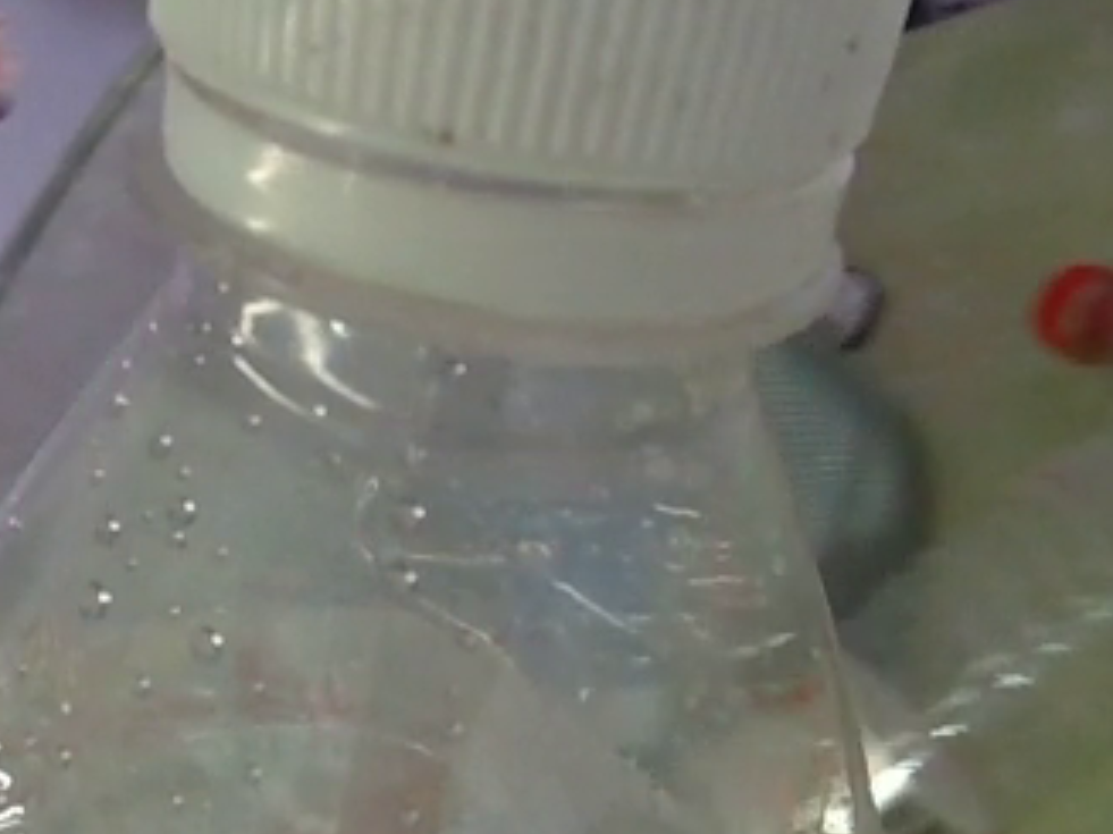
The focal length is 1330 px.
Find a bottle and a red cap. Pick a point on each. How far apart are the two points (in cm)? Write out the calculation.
Bottle: pixel (461, 485), depth ≈ 8.0 cm
Red cap: pixel (1087, 301), depth ≈ 41.3 cm
Difference in the image plane ≈ 22.5 cm
Depth difference = 41.3 - 8.0 = 33.3 cm
Straight-line distance = √(difference in the image plane² + depth difference²) = √(22.5² + 33.3²) = 40.2 cm
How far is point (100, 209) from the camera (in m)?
0.54
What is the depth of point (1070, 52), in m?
0.54
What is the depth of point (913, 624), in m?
0.38
